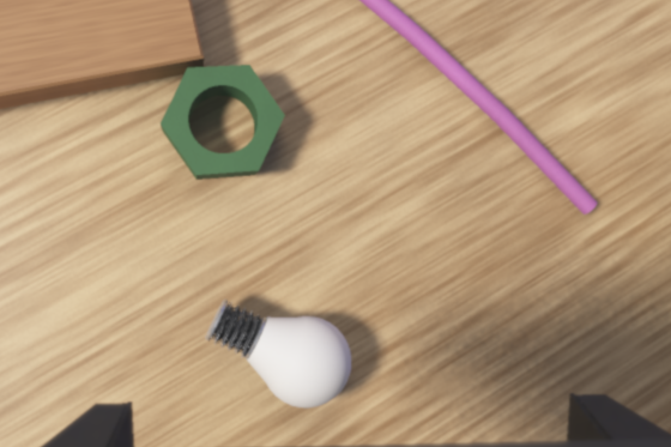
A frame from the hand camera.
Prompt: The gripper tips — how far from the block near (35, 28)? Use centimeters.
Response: 15.9 centimeters

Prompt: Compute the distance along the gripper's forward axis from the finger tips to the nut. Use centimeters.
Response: 12.4 centimeters

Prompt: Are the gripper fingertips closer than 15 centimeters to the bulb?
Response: yes

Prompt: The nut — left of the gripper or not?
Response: yes

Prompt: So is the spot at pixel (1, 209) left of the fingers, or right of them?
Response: left

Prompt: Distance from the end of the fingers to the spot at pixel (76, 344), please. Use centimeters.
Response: 14.0 centimeters

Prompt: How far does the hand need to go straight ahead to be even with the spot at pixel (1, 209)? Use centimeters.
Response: 12.3 centimeters

